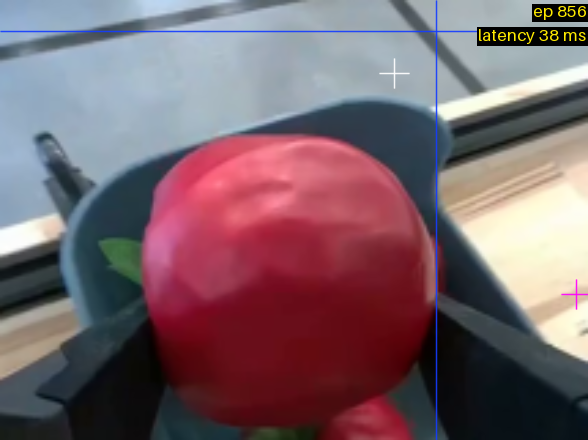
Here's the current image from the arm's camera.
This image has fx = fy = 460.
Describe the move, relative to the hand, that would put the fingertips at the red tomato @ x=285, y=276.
Left 0.005 metres, then up 0.022 metres, then back 0.026 metres.
